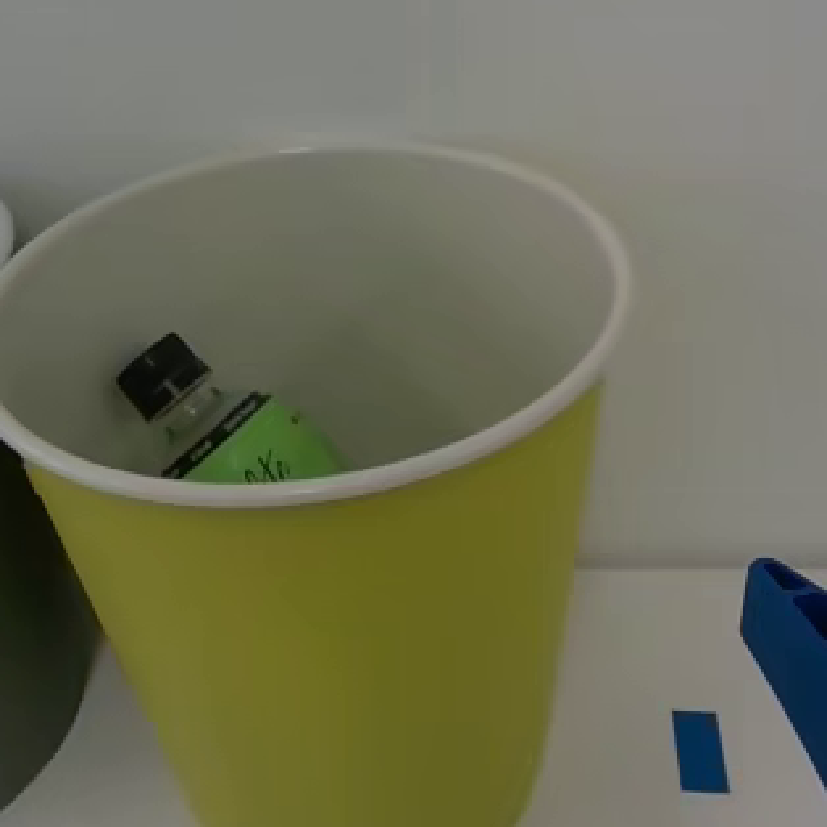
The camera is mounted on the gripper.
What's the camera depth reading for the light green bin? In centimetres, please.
25.1 centimeters
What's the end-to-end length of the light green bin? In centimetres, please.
26.0 centimeters
